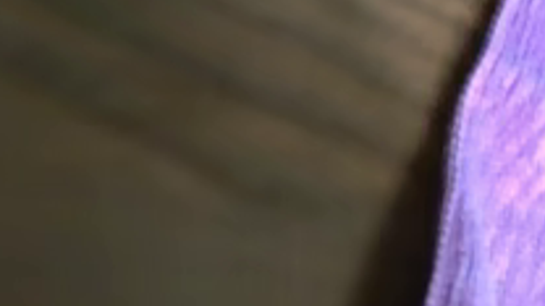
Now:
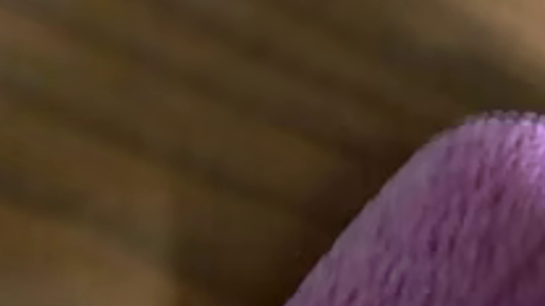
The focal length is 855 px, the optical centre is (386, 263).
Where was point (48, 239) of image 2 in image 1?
[396, 199]
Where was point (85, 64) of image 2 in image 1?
[408, 81]
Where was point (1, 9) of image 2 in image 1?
[363, 45]
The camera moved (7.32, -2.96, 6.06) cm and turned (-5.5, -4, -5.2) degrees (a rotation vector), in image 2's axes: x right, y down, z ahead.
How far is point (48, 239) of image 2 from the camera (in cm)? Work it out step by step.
Match in image 1: (396, 199)
Lens distortion: small
Without the rotation = (396, 199) rotated by (5.5, 4, 5.2) degrees = (466, 119)
Shift in x = 466 - 48 = 418 px
Pixels from centre = 466 - 386 = 80 px
Depth = (focal length · move right - pixels from centre · move ahead) / shift = (855 · 7.32 - 80 · 6.06) / 418 = (6258.6 - 484.8) / 418 = 5773.8 / 418 = 13.8 cm
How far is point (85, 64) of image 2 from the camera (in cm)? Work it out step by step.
Match in image 1: (408, 81)
Lens distortion: small
Without the rotation = (408, 81) rotated by (5.5, 4, 5.2) degrees = (490, -2)
Shift in x = 490 - 85 = 405 px
Pixels from centre = 490 - 386 = 104 px
Depth = (focal length · move right - pixels from centre · move ahead) / shift = (855 · 7.32 - 104 · 6.06) / 405 = (6258.6 - 630.24) / 405 = 5628.36 / 405 = 13.9 cm
